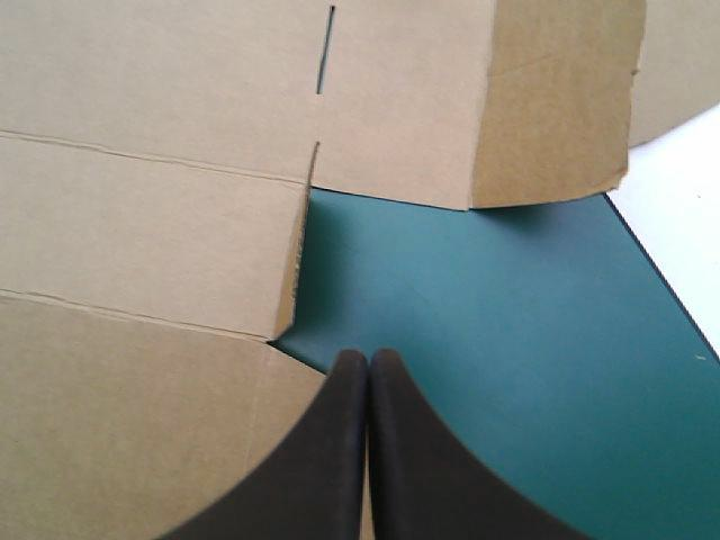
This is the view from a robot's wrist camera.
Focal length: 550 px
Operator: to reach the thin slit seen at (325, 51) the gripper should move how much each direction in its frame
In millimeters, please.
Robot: left by 24 millimeters; up by 62 millimeters; forward by 284 millimeters
